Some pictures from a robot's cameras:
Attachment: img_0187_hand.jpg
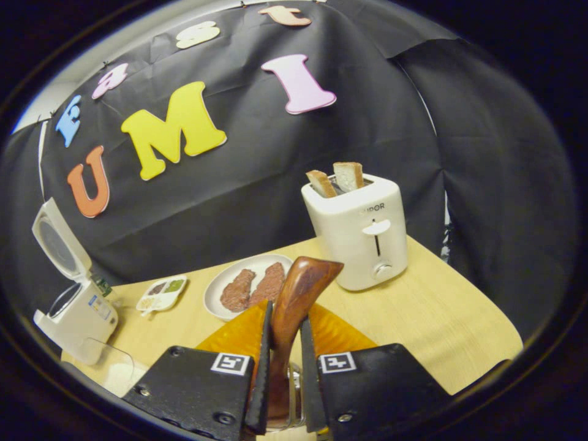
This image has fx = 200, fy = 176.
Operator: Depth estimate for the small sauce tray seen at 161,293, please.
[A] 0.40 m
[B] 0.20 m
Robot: [A]
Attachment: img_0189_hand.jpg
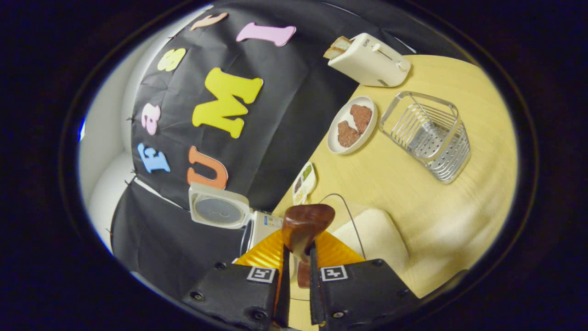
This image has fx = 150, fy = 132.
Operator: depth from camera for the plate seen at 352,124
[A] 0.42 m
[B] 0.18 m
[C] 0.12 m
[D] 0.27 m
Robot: [A]
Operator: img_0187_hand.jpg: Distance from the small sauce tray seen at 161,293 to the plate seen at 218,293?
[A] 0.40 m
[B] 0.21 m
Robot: [B]
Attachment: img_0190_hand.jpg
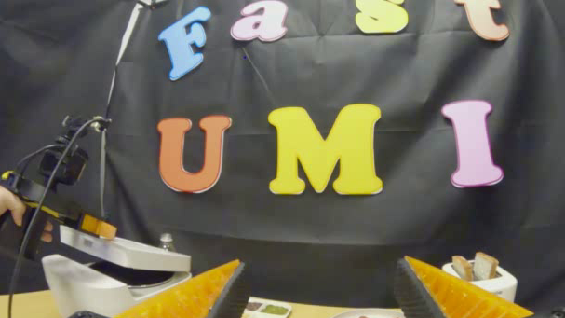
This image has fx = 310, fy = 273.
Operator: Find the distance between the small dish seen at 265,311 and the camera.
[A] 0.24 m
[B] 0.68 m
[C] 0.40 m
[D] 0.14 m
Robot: [B]
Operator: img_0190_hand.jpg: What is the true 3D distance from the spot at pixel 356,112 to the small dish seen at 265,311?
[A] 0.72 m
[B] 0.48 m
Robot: [A]
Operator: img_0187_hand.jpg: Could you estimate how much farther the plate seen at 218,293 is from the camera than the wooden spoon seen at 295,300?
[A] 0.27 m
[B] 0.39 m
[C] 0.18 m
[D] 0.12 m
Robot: [A]
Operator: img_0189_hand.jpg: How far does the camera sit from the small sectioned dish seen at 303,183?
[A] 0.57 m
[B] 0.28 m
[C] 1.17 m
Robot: [A]
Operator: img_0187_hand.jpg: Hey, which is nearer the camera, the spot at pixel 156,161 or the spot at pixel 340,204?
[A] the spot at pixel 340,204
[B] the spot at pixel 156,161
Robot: [A]
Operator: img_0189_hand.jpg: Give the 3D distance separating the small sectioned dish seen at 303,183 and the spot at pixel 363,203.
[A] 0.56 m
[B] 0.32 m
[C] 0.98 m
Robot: [B]
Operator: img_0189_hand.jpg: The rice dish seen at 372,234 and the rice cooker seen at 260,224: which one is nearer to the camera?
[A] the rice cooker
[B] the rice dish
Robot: [B]
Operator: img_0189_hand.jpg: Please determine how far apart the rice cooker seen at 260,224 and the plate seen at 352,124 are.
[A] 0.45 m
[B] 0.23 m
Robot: [A]
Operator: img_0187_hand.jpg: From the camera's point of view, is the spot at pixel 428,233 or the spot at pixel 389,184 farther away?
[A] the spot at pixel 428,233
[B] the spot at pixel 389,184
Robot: [A]
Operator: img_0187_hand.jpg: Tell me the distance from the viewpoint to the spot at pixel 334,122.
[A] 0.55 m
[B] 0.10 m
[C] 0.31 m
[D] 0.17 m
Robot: [A]
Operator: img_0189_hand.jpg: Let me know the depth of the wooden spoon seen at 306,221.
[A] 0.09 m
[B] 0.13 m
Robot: [A]
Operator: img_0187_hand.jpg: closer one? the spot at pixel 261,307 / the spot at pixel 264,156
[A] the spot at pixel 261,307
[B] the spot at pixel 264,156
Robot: [A]
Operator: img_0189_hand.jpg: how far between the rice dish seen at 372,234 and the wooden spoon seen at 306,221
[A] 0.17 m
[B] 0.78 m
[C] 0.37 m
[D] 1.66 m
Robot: [A]
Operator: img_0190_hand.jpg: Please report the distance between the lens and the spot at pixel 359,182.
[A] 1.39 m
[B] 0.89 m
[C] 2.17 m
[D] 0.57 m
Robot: [B]
